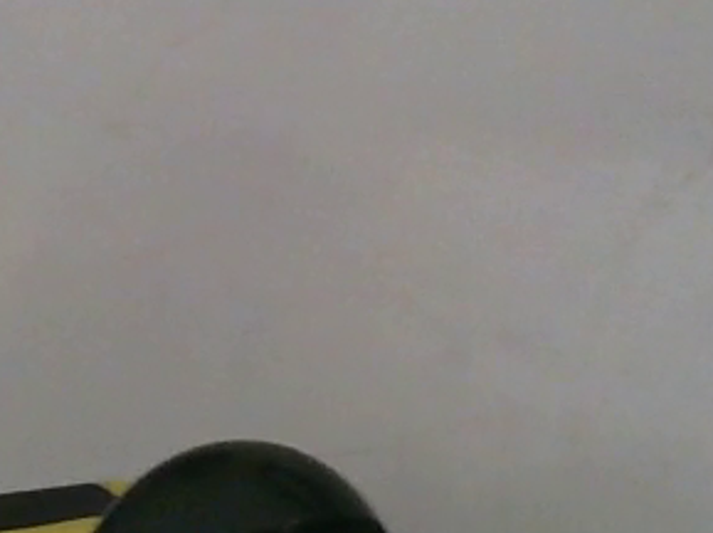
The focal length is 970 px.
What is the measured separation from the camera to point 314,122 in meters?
0.30

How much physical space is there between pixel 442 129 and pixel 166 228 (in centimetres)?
10.3

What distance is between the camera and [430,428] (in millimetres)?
267

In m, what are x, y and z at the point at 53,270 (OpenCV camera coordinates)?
(-0.113, 0.001, 0.350)

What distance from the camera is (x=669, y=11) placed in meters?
0.25

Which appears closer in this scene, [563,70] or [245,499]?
[245,499]

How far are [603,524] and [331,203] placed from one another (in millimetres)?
118

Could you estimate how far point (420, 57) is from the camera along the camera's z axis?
0.937 ft

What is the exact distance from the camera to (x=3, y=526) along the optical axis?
0.16 m

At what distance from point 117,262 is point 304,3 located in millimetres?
109

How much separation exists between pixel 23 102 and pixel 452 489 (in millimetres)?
229

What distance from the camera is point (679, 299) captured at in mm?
240

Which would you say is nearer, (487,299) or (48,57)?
(487,299)

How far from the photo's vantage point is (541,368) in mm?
254

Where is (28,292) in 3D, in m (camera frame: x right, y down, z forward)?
(-0.124, 0.010, 0.355)

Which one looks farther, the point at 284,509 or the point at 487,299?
the point at 487,299

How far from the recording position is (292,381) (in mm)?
291

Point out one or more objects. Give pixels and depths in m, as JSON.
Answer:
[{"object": "case lid", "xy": [238, 509], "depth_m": 0.132}]
